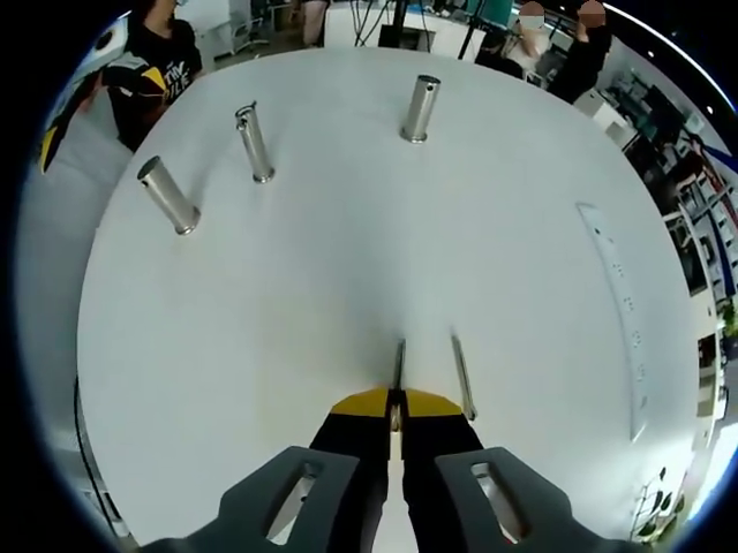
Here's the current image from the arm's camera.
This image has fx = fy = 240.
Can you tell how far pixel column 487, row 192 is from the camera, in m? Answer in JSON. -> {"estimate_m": 0.187}
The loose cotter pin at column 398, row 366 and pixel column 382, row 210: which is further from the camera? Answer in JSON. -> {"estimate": "pixel column 382, row 210"}
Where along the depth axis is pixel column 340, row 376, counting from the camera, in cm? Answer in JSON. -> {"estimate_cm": 12.3}
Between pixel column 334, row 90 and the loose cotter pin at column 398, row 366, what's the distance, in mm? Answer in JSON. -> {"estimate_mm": 305}
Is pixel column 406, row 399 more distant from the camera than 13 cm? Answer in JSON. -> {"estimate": false}
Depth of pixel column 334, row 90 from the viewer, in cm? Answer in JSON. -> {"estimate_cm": 22.7}
